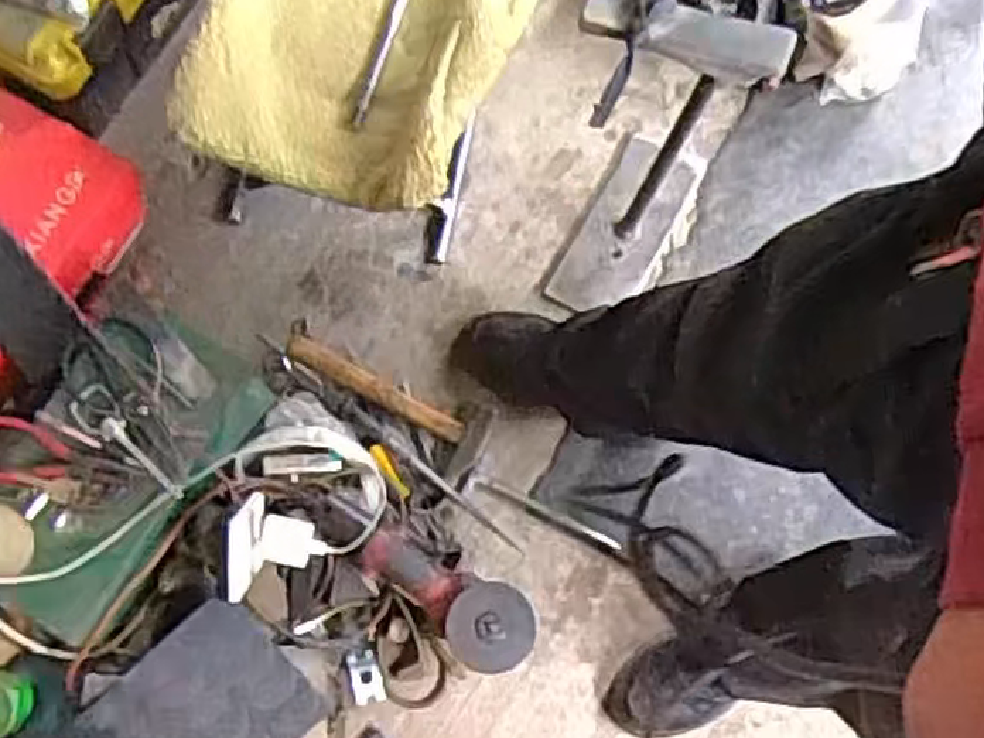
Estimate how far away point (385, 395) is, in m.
1.204
